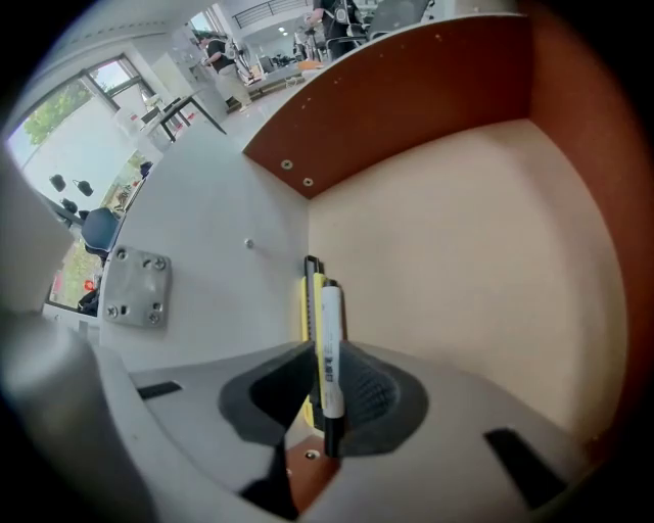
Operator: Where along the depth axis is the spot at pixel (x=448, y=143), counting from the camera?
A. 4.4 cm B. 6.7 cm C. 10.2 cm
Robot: C. 10.2 cm
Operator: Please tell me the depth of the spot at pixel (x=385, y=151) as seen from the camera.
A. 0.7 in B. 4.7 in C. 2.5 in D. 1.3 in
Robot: B. 4.7 in
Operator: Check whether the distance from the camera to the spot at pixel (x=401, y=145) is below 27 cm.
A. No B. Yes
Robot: B. Yes
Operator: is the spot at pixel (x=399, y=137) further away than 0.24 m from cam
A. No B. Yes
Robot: A. No
